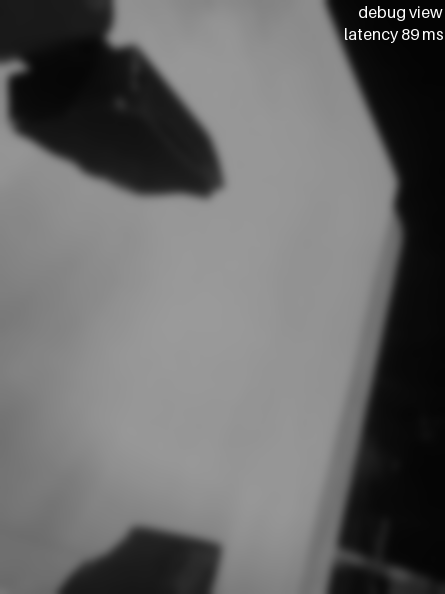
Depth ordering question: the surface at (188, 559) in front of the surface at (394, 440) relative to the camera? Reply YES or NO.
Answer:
YES
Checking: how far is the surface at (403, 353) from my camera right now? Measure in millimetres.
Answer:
1531 mm
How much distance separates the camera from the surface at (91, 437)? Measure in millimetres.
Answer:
211 mm
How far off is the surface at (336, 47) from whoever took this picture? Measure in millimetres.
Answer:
495 mm
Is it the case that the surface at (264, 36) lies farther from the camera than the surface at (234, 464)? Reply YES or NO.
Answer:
YES
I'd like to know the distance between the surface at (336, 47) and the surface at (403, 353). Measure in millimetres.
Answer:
1285 mm
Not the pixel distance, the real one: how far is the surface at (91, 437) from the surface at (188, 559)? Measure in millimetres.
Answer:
148 mm
